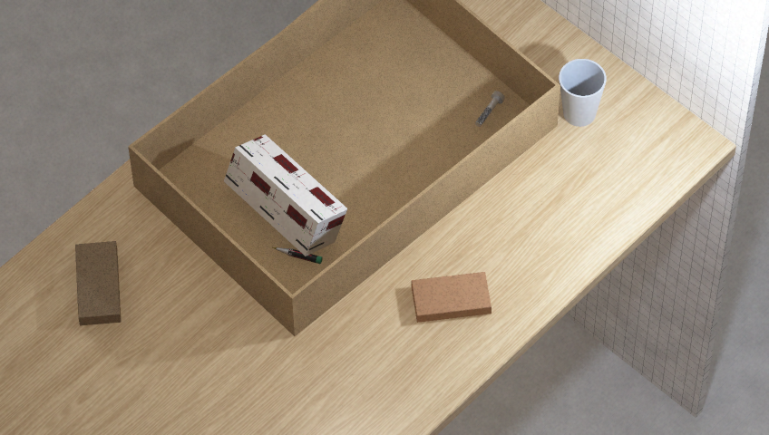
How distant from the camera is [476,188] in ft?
16.331

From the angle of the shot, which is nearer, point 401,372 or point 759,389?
point 401,372

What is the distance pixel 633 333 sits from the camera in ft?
18.964

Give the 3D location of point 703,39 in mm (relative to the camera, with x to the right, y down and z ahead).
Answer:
(521, -291, 4883)

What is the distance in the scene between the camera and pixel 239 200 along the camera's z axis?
16.311ft

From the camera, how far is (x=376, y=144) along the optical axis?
16.503 ft

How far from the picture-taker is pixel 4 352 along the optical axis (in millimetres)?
4823

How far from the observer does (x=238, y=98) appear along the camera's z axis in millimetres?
5044

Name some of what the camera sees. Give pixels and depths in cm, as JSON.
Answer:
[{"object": "cup", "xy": [581, 91], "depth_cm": 505.7}]

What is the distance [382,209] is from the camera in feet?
16.273

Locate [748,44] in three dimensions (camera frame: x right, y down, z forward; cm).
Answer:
(58.4, -27.7, 479.3)

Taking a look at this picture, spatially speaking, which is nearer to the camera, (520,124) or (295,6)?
(520,124)

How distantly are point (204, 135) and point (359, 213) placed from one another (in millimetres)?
306

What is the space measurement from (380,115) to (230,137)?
256 mm

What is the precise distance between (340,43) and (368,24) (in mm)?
64

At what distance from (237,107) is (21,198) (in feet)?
3.815

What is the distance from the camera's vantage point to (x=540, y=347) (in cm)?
590.8
